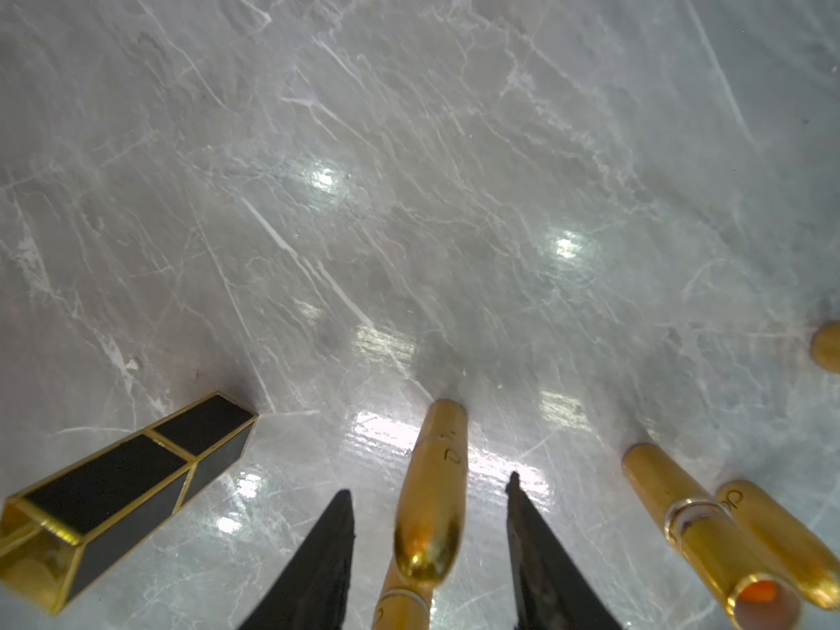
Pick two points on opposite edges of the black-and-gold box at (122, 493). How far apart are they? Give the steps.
Real size: about 2.9 cm
Opposite edges: (90, 455), (153, 530)
Apparent size = sqrt((153 - 90)^2 + (530 - 455)^2) = 98 px
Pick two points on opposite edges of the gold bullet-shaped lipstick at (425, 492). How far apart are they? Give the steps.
Real size: about 1.8 cm
Opposite edges: (401, 489), (465, 497)
Apparent size = sqrt((465 - 401)^2 + (497 - 489)^2) = 64 px
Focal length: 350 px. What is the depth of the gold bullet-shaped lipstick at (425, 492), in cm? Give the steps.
Distance = focal length * real size / apparent size = 350 * 1.8 / 64 = 9.8 cm
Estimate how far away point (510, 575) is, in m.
0.15
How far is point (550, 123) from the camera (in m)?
0.13
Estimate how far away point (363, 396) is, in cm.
15.3
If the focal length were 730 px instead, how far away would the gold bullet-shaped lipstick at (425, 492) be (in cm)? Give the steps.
Distance = focal length * real size / apparent size = 730 * 1.8 / 64 = 20.5 cm
